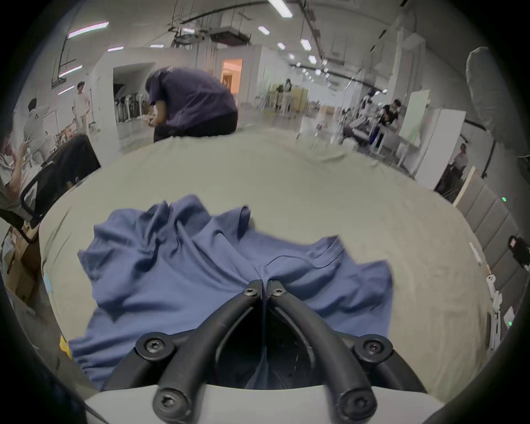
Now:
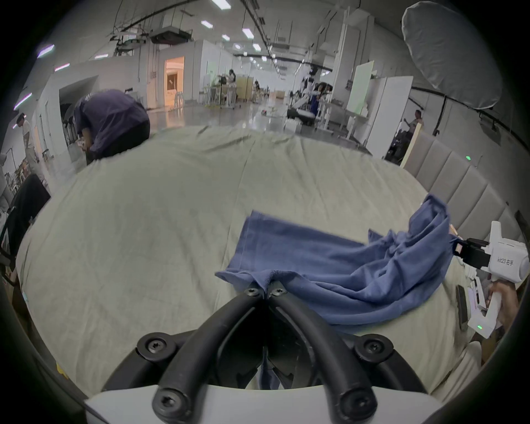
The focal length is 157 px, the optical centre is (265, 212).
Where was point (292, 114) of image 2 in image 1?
[348, 133]
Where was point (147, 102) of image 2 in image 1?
hidden
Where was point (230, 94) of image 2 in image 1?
[284, 103]
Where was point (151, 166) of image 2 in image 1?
[267, 162]
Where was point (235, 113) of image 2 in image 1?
[288, 122]
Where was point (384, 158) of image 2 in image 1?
[432, 192]
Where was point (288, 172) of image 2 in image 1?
[394, 201]
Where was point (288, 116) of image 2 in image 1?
[344, 134]
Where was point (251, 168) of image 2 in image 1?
[368, 191]
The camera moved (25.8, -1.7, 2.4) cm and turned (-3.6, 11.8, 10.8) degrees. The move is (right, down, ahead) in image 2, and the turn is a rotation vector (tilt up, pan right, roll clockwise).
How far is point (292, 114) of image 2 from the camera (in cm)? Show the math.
In image 1: (348, 133)
Lens distortion: too large to triangulate
Depth ≈ 330.3 cm
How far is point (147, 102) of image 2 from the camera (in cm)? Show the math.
In image 1: hidden, so can't triangulate
Depth ≈ 407.0 cm
